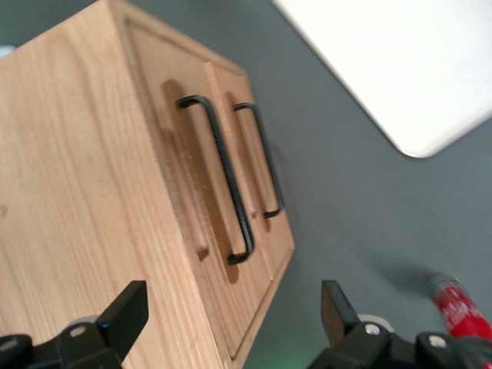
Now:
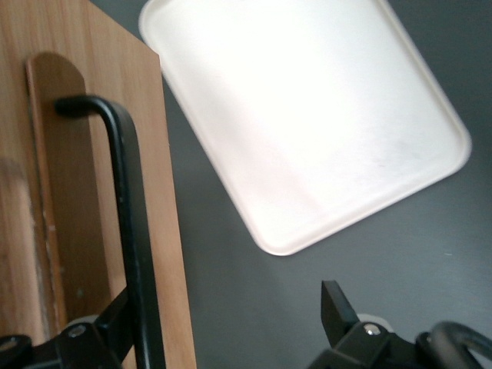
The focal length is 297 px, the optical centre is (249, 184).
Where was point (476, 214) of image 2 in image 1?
out of view
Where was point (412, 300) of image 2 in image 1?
out of view
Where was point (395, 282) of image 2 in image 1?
out of view
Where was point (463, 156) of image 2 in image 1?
out of view
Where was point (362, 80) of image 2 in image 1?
out of view
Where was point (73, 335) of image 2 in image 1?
on the gripper
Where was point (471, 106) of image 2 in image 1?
out of view
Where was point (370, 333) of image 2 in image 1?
on the gripper
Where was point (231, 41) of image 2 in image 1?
out of view
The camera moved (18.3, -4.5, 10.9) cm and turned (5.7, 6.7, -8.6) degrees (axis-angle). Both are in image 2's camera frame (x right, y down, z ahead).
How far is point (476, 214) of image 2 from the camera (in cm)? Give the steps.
Match in image 1: out of view, so can't triangulate
Depth by eye: about 33.7 cm
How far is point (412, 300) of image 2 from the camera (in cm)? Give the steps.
Match in image 1: out of view, so can't triangulate
Depth by eye: about 35.9 cm
